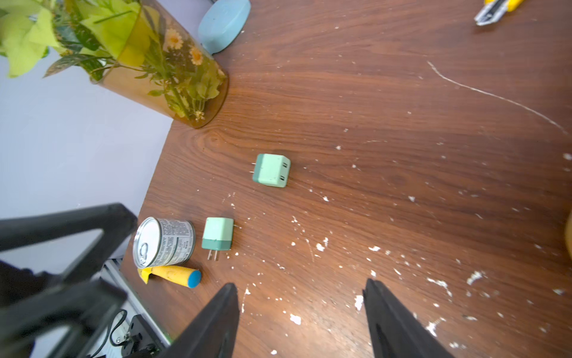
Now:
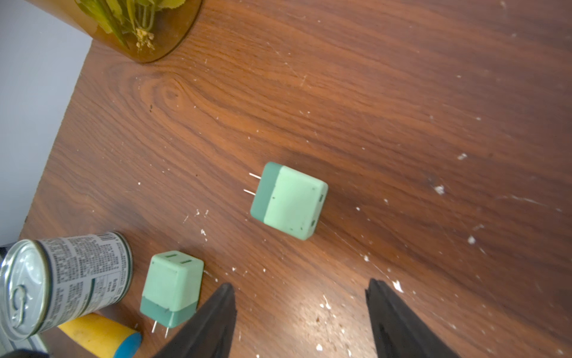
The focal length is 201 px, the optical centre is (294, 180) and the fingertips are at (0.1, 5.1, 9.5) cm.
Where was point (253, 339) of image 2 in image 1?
[260, 252]
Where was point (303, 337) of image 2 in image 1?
[285, 241]
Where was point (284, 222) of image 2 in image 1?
[267, 178]
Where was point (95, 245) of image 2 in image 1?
[177, 222]
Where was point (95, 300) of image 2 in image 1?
[178, 251]
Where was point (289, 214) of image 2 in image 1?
[269, 173]
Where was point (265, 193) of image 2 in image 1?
[258, 168]
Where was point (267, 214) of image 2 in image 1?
[259, 177]
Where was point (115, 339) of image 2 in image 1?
[187, 272]
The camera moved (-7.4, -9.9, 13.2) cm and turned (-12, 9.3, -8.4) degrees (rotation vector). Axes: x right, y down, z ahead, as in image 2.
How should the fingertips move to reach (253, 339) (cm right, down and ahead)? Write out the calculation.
In image 1: (260, 252)
Lens distortion: small
Without the rotation = (260, 252) rotated by (12, -9.3, 8.4) degrees = (221, 201)
Shift in y = 201 − 339 = -138 px
Pixels from centre = 201 − 180 = 21 px
Depth = (focal length × move down − pixels from centre × move ahead) ÷ shift = (201 × (-9.9) − 21 × 13.2) ÷ (-138) = (-1989.9 − 277.2) ÷ (-138) = -2267.1 ÷ (-138) = 16.4 cm
Right of the camera ≈ -3.4 cm
Down from the camera ≈ 12.2 cm
Offset = (right, down, depth) − fingertips = (-3.4, 12.2, 16.4) − (0.1, 5.1, 9.5) = (-3.5, 7.1, 6.9) cm
Is that point where the fingertips would close? no
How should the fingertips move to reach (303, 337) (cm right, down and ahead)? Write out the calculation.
In image 1: (285, 241)
Lens distortion: small
Without the rotation = (285, 241) rotated by (12, -9.3, 8.4) degrees = (247, 194)
Shift in y = 194 − 337 = -143 px
Pixels from centre = 194 − 180 = 14 px
Depth = (focal length × move down − pixels from centre × move ahead) ÷ shift = (201 × (-9.9) − 14 × 13.2) ÷ (-143) = (-1989.9 − 184.8) ÷ (-143) = -2174.7 ÷ (-143) = 15.2 cm
Right of the camera ≈ 0.7 cm
Down from the camera ≈ 11.1 cm
Offset = (right, down, depth) − fingertips = (0.7, 11.1, 15.2) − (0.1, 5.1, 9.5) = (0.6, 6.0, 5.7) cm
Is that point where the fingertips would close? no
